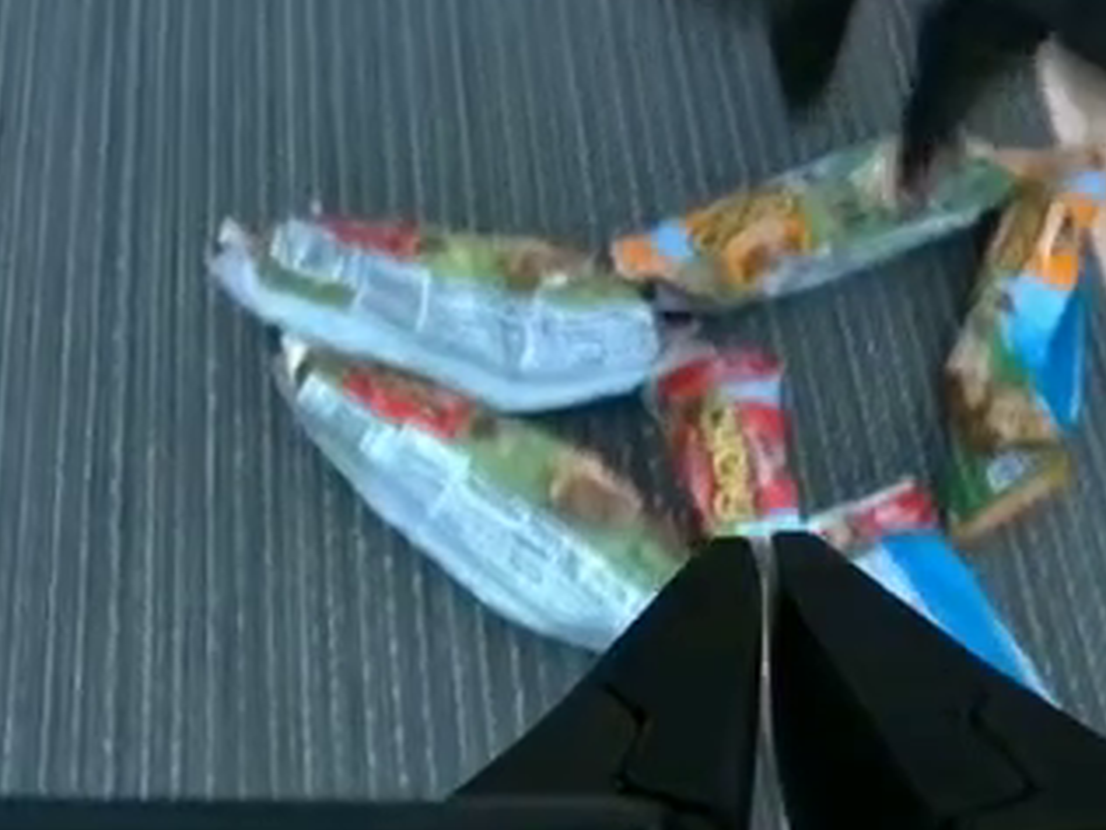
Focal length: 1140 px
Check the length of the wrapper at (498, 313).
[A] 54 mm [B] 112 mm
B
